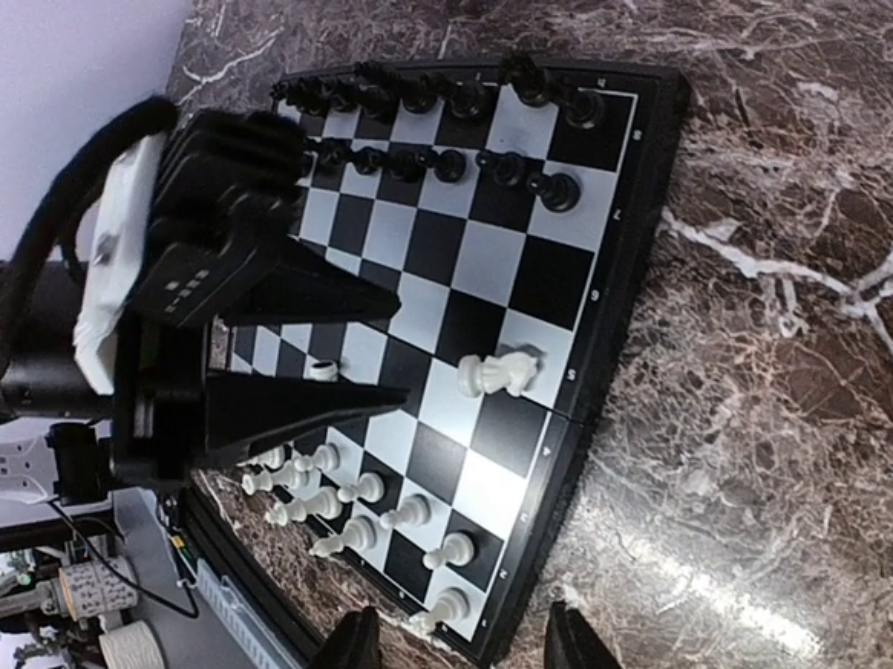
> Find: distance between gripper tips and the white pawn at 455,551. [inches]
The gap is 5.5 inches.
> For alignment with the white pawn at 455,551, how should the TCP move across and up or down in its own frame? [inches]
Move 0.1 inches left and 3.4 inches down.
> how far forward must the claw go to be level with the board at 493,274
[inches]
6.0 inches ahead.
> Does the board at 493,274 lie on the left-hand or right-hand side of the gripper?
Right, as far as I can tell.
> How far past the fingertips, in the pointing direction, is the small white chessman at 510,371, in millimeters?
That'd be 126 millimeters.
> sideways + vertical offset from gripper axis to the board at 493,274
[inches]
It's 0.5 inches right and 1.1 inches up.
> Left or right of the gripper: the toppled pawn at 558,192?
I'd say right.
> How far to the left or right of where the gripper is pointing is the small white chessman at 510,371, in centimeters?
About 1.9 centimeters right, I think.
